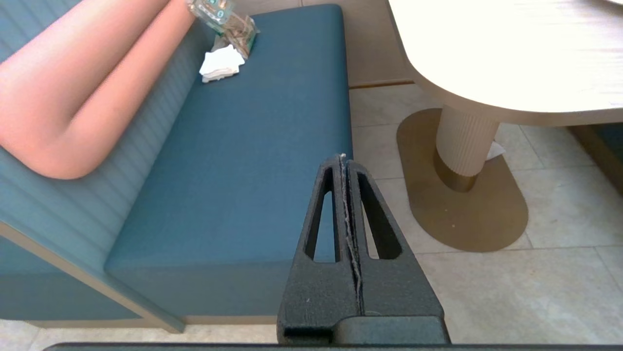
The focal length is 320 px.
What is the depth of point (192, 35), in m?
1.070
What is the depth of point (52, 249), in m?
0.540
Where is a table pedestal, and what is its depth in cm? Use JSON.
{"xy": [466, 198], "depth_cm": 118.0}
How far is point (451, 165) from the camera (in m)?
1.142
